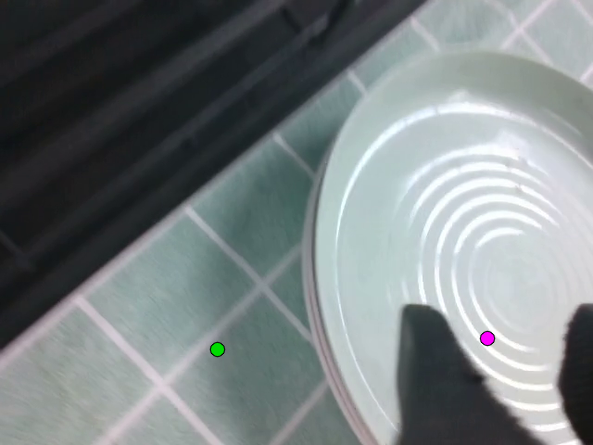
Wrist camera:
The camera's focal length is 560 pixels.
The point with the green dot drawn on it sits 7.4 inches from the camera.
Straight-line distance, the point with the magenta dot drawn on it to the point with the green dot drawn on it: 4.0 inches.
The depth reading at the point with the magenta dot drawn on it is 8.3 inches.
